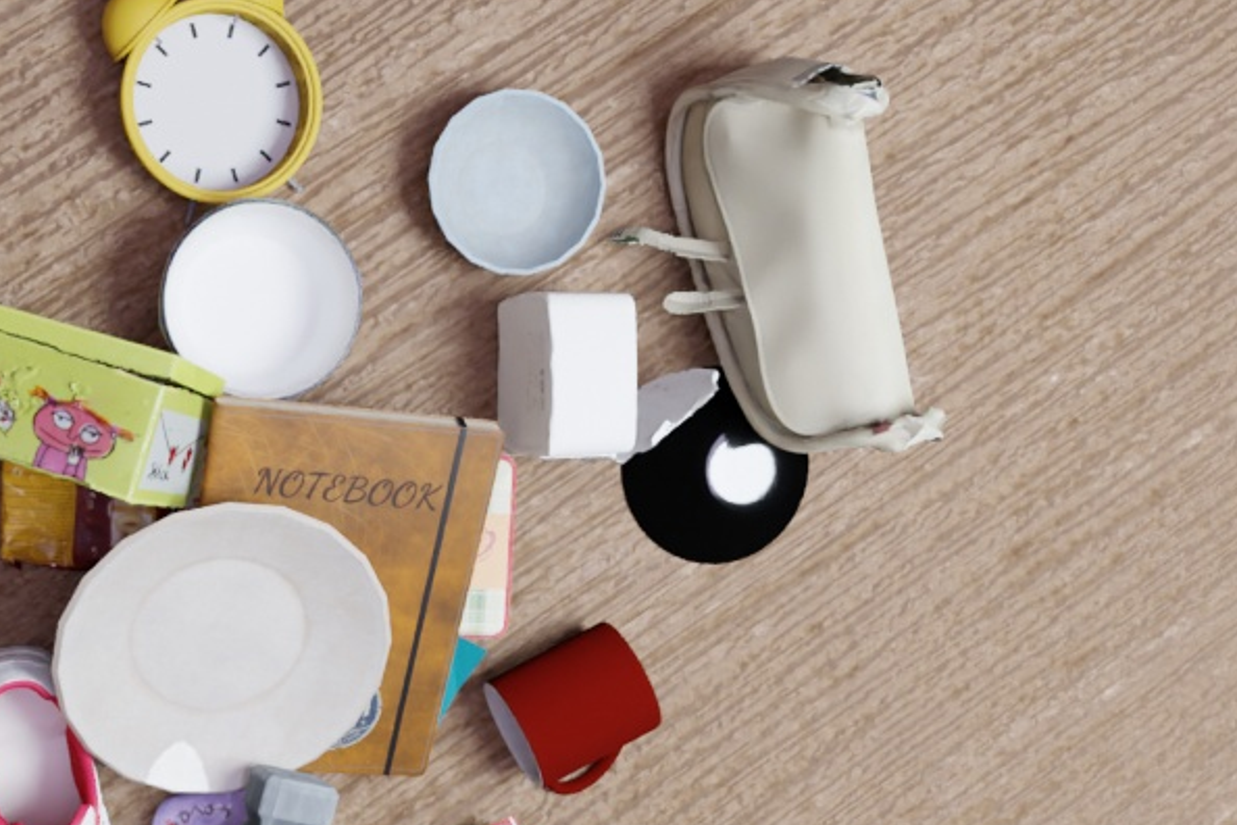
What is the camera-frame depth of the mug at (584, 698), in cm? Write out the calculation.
Opposite edges: (508, 749), (647, 676)
Actual size across the line of sight ≈ 9.6 cm
Size in pixels = √((647 - 508)² + (749 - 676)²) = 157 px
Focal length ≈ 1910 px
Distance = focal length × actual size / size in pixels = 1910 × 9.6 / 157 = 116.8 cm
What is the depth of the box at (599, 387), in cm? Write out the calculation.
Opposite edges: (496, 376), (718, 376)
Actual size across the line of sight ≈ 13.0 cm
Size in pixels = 718 - 496 = 222 px
Distance = focal length × actual size / size in pixels = 1910 × 13.0 / 222 = 111.8 cm
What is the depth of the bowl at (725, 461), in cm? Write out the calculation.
Opposite edges: (655, 545), (763, 438)
Actual size across the line of sight ≈ 9.3 cm
Size in pixels = √((763 - 655)² + (545 - 438)²) = 152 px
Distance = focal length × actual size / size in pixels = 1910 × 9.3 / 152 = 116.9 cm
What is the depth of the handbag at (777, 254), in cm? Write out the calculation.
Opposite edges: (782, 58), (784, 451)
Actual size across the line of sight ≈ 22.4 cm
Size in pixels = √((784 - 782)² + (451 - 58)²) = 393 px
Distance = focal length × actual size / size in pixels = 1910 × 22.4 / 393 = 108.9 cm
